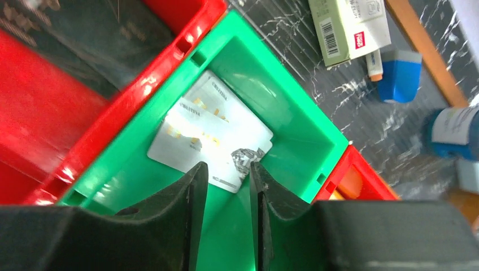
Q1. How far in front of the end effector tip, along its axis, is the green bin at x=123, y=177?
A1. Around 0.016 m forward.

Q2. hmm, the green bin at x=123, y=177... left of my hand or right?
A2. Left, no doubt.

